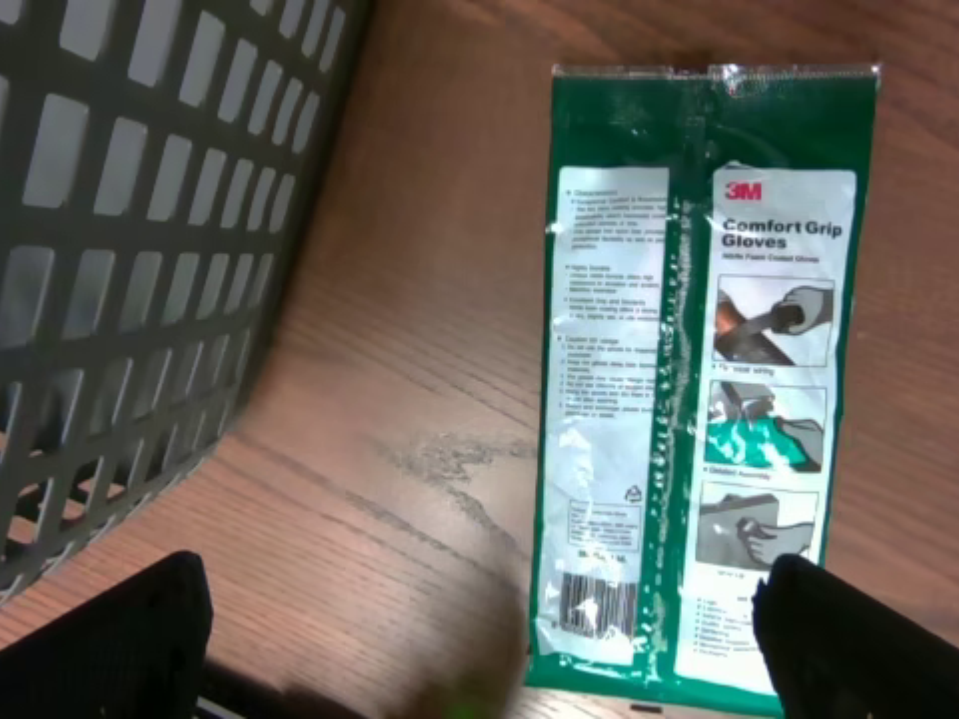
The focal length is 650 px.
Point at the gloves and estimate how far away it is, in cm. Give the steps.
Pixel: (704, 380)
Edges: (541, 378), (842, 393)
Apparent size = √((842 - 541)² + (393 - 378)²) = 301 px
True size ≈ 13.0 cm
Depth = focal length · true size / apparent size = 650 · 13.0 / 301 = 28.1 cm
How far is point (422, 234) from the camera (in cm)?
32.5
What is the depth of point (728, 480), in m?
0.29
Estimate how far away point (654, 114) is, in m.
0.29
